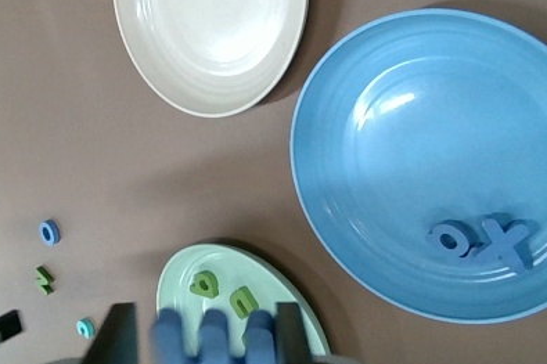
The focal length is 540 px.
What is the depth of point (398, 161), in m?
0.360
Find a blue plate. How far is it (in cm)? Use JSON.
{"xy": [456, 170], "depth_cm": 33.7}
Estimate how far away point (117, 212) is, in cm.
59.0
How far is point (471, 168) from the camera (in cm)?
33.0
